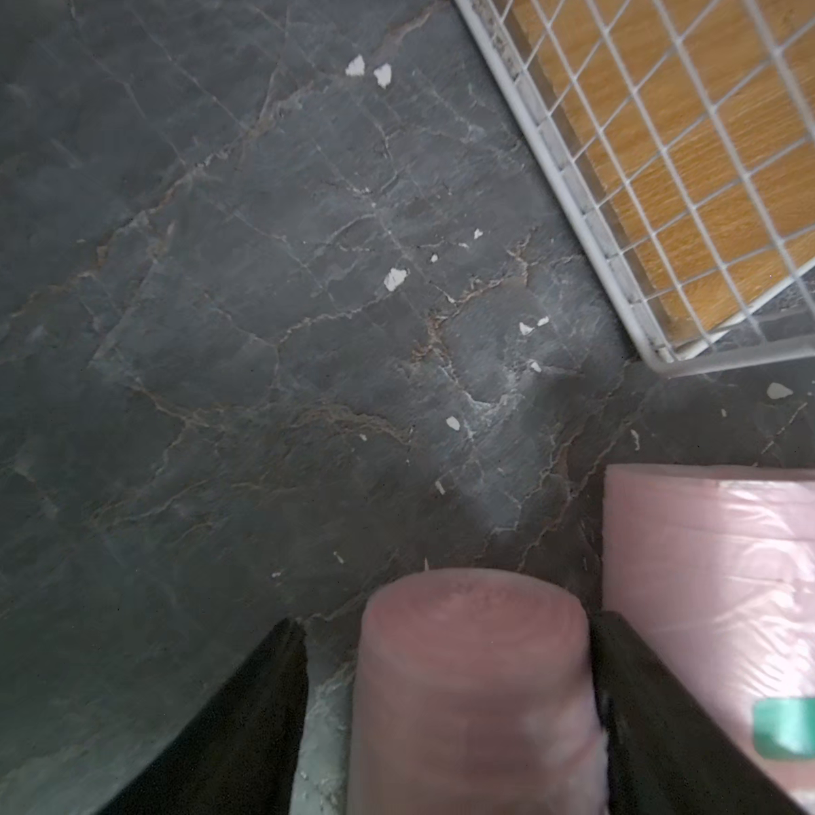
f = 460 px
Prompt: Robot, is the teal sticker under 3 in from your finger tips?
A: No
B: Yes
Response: B

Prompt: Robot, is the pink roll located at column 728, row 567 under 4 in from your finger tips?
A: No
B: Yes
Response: B

